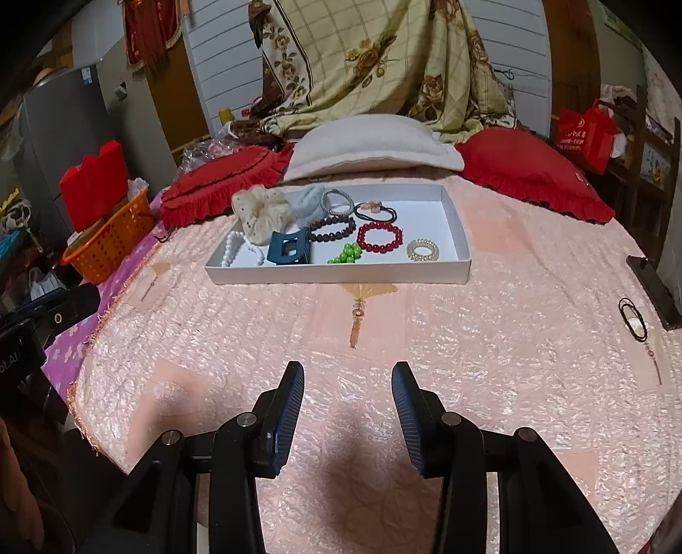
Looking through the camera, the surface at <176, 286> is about 36.1 cm away.
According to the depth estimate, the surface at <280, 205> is 40.1 cm from the camera.
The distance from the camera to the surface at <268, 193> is 41.1 cm.
